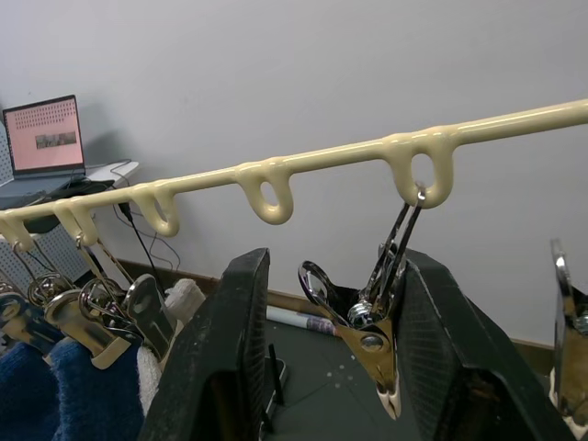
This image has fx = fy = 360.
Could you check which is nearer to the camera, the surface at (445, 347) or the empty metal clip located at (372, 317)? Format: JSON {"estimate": "surface at (445, 347)"}
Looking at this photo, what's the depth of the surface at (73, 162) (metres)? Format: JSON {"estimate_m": 1.023}
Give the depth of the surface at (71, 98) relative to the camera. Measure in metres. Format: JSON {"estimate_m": 1.002}
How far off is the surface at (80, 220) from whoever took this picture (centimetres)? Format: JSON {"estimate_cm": 12.0}
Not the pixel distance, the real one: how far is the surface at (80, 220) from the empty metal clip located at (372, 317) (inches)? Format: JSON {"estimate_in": 3.9}
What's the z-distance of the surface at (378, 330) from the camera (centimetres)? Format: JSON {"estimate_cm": 9.2}
